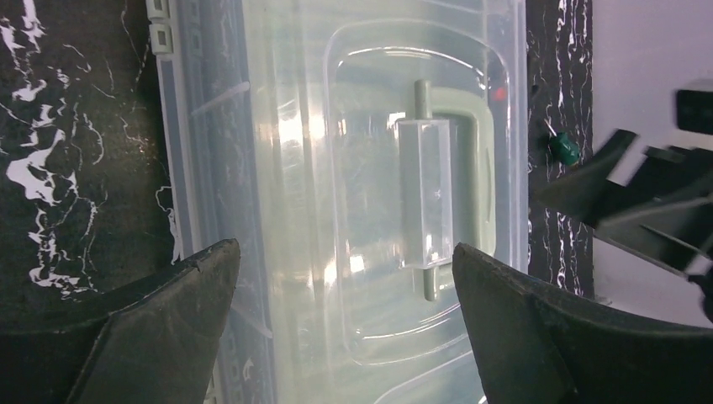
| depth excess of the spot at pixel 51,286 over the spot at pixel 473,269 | 6.2 inches |
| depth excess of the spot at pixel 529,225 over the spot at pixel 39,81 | 13.5 inches |
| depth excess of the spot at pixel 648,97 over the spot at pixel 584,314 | 23.2 inches |
